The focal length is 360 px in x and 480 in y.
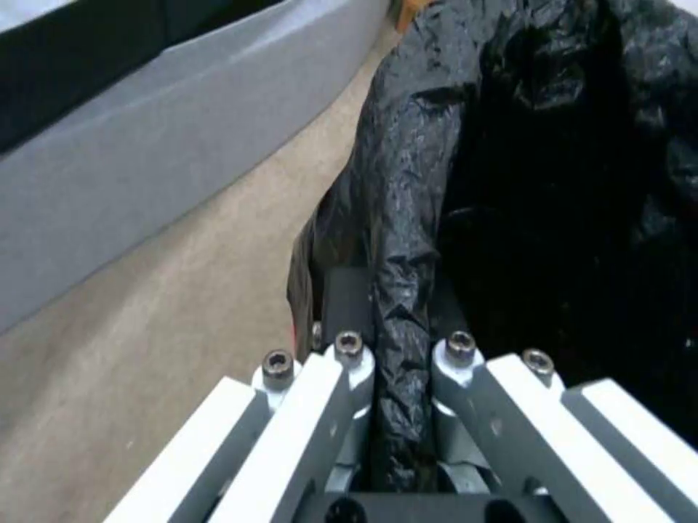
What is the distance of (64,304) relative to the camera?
0.446m

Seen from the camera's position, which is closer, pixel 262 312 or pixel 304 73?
pixel 262 312

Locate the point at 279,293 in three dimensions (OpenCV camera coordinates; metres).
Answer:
(-0.102, 0.037, 0.526)

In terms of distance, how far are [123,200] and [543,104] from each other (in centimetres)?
46.6

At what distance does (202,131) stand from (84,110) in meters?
0.148

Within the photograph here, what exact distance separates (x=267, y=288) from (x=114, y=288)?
7.92 inches

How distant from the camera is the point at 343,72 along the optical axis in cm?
71.9

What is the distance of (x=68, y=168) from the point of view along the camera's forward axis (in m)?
0.362

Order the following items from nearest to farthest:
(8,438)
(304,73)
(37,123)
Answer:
1. (37,123)
2. (8,438)
3. (304,73)

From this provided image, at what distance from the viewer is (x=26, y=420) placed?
384 millimetres

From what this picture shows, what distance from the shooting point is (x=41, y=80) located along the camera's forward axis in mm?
294

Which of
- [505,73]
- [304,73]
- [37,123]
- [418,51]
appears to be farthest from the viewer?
[304,73]

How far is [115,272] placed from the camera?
481 millimetres

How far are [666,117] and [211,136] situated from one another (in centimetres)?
49.0

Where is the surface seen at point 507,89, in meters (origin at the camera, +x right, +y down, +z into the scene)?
(0.068, -0.054, 0.149)

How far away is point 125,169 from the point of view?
418 millimetres

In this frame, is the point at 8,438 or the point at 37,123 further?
the point at 8,438

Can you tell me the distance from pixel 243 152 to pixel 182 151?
11.5 centimetres

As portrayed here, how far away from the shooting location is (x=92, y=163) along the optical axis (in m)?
0.381

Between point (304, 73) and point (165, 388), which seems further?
point (304, 73)

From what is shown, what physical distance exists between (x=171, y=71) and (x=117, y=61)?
0.064 metres

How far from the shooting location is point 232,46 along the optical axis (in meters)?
0.461

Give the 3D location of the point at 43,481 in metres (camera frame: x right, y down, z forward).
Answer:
(-0.316, 0.174, 0.363)
